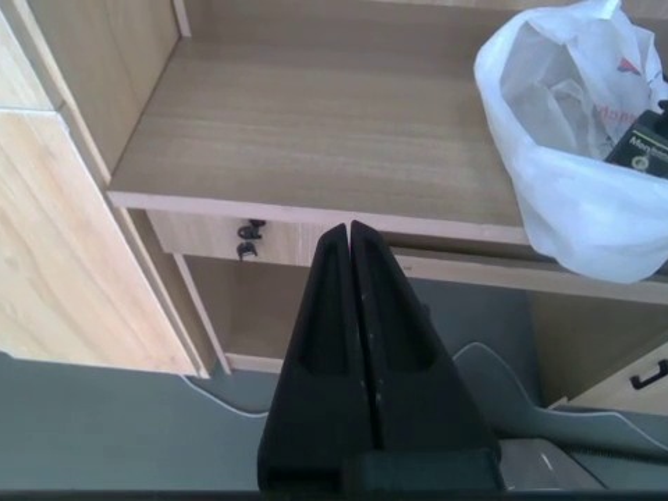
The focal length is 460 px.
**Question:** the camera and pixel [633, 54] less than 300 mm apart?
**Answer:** no

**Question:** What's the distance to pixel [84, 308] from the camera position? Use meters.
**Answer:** about 0.735 m

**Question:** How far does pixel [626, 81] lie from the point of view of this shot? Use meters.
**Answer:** about 0.562 m

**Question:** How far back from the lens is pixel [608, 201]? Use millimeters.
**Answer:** about 433 mm

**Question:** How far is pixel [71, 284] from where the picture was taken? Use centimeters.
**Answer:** about 67.5 cm

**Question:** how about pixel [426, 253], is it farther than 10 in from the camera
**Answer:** yes

